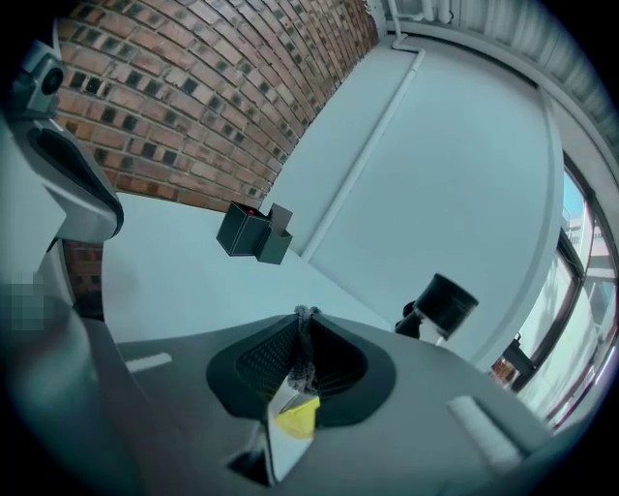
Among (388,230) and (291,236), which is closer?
(291,236)

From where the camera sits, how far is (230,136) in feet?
1.471

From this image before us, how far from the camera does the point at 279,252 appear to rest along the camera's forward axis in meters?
0.421

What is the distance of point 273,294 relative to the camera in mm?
298

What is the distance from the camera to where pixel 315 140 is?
0.654 meters

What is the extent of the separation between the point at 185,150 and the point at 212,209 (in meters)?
0.271

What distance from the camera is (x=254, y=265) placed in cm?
36.0

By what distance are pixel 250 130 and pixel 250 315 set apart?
2.146ft

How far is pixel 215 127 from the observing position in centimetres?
38.6

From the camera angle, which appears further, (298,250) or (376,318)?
(298,250)

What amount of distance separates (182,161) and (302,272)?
0.571 meters

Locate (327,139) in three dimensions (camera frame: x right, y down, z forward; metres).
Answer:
(0.101, -0.502, 0.624)

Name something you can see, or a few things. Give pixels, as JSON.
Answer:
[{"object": "bottle cap", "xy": [443, 304]}, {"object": "cloth", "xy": [303, 340]}]

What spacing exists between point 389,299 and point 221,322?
529 millimetres

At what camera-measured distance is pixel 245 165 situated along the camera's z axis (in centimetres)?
57.4

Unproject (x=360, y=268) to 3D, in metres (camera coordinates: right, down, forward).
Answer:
(0.205, 0.099, 0.536)

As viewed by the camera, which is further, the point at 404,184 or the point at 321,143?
the point at 321,143

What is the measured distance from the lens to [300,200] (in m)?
0.668
